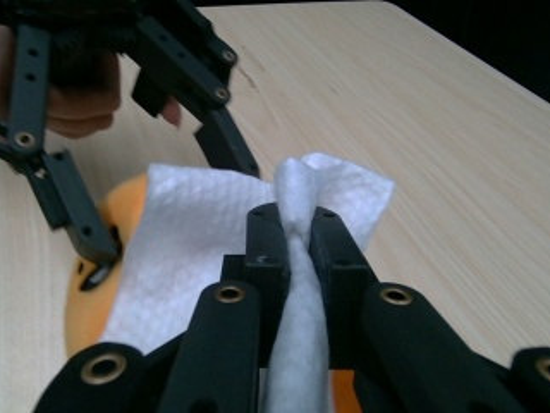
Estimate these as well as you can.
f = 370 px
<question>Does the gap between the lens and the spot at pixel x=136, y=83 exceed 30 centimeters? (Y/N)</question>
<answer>N</answer>
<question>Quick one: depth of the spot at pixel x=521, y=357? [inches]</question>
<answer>2 inches</answer>
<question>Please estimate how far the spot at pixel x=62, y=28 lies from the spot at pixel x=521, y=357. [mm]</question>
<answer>174 millimeters</answer>
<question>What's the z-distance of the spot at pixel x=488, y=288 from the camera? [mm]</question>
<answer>256 millimeters</answer>
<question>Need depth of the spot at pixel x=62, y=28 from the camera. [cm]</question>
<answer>14 centimeters</answer>
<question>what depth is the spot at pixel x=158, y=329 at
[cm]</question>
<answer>10 centimeters</answer>
